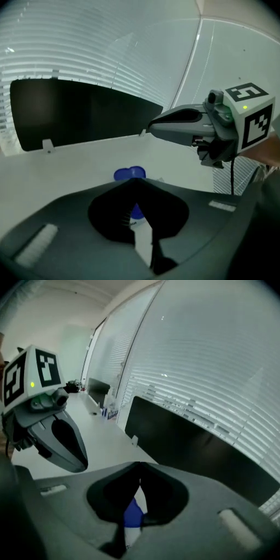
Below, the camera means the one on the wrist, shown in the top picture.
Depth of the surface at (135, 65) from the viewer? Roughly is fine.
Roughly 12in from the viewpoint.
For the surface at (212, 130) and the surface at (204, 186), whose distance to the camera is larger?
The surface at (204, 186) is deeper.
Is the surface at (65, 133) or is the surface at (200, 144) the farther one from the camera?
I'd go with the surface at (65, 133).
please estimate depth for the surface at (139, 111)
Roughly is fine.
Somewhere near 18in.
